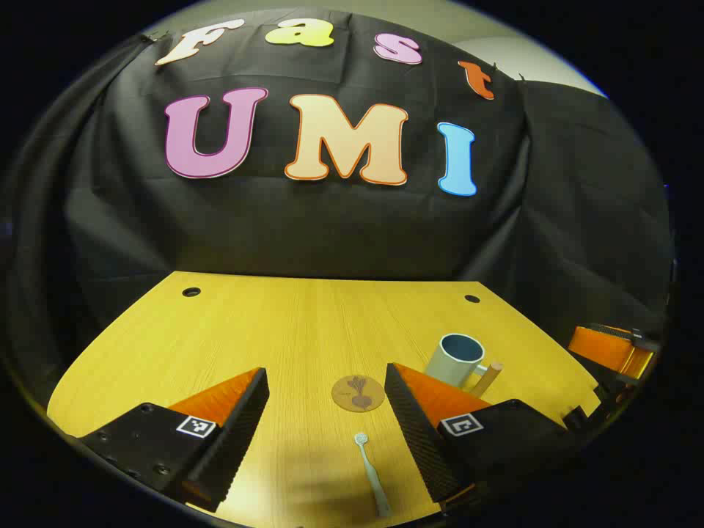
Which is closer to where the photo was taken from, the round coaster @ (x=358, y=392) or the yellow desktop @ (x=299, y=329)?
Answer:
The round coaster
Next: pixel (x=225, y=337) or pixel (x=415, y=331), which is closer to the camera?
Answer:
Pixel (x=225, y=337)
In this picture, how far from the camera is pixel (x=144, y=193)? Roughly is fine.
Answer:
Around 44 cm
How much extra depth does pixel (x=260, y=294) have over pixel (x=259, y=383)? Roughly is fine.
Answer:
Around 44 cm
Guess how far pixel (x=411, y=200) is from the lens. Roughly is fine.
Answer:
Around 67 cm
